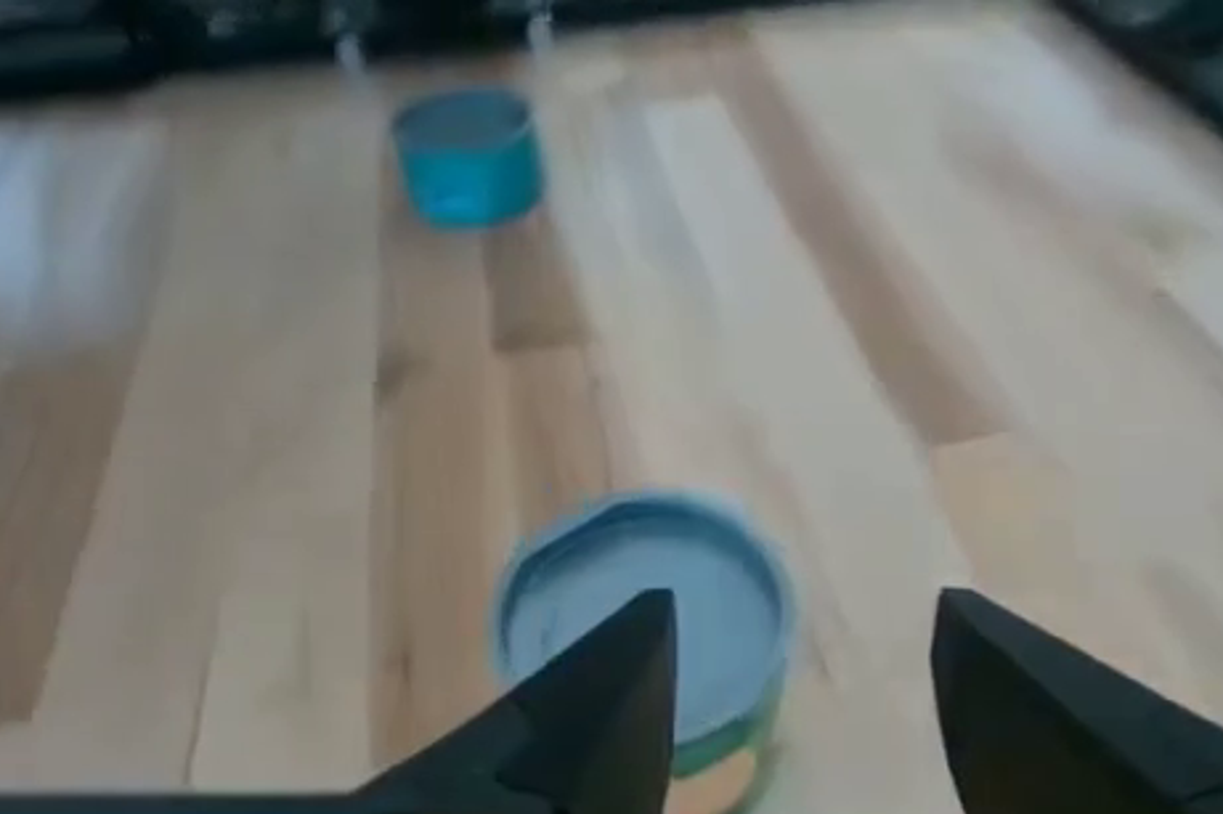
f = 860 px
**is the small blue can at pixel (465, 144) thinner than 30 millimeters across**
no

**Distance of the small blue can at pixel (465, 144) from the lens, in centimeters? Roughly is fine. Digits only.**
37

